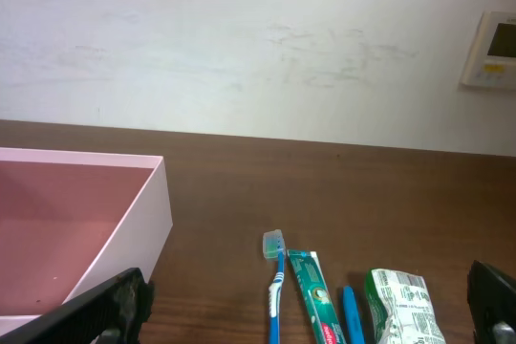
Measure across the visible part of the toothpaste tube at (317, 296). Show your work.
True size ≈ 2.2 cm
Endpoints: (305, 300), (328, 293)
Size in the image = √((328 − 305)² + (300 − 293)²) = 24 px
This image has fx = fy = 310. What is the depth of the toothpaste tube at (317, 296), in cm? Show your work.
Distance = focal length × true size ÷ size in the image = 310 × 2.2 ÷ 24 = 28.4 cm
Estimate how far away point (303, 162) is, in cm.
55.0
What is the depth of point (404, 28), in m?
0.541
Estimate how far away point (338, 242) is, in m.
0.372
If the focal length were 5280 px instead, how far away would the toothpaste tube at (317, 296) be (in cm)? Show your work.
Distance = focal length × true size ÷ size in the image = 5280 × 2.2 ÷ 24 = 484.0 cm
